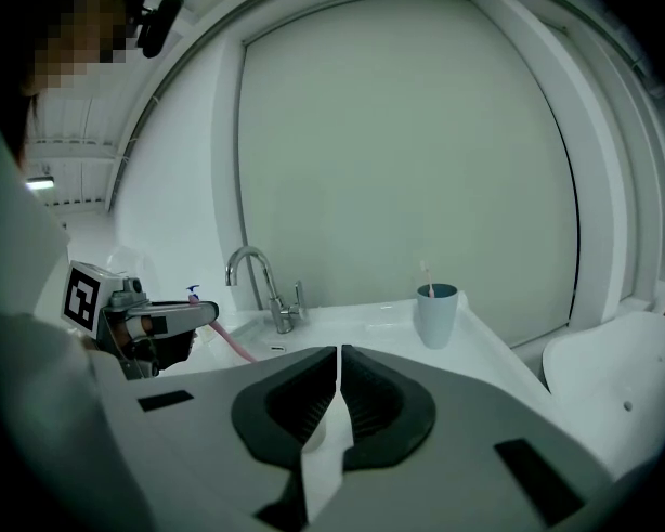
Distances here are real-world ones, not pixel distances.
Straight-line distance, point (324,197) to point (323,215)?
0.061 m.
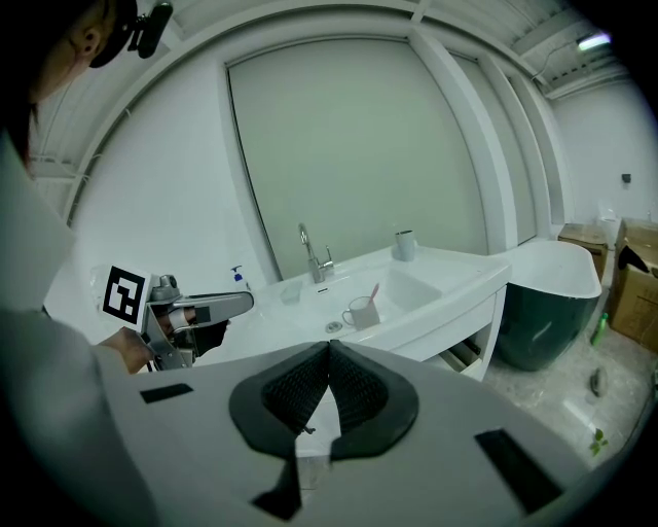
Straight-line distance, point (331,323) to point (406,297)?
0.294 m.
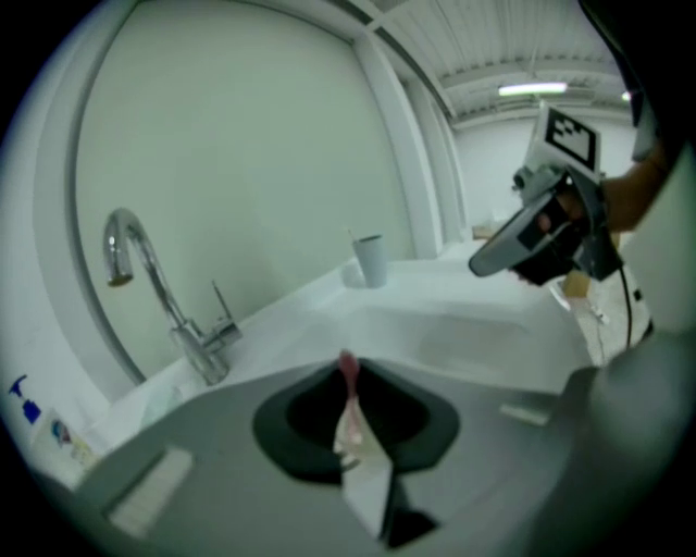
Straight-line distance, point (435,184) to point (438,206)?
0.256 m.
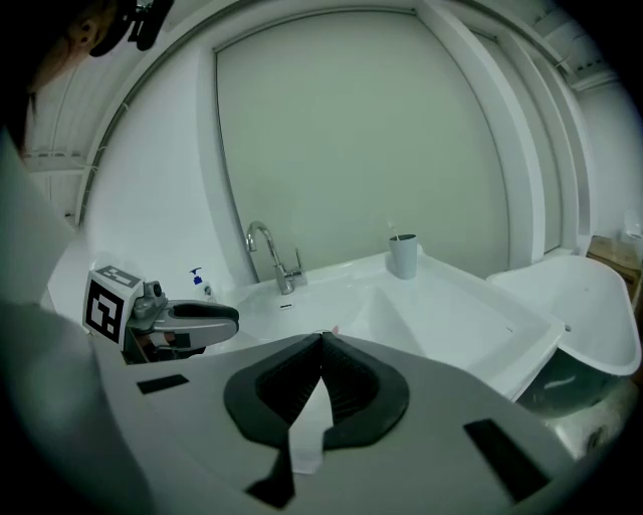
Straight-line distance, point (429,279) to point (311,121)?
0.767 m.
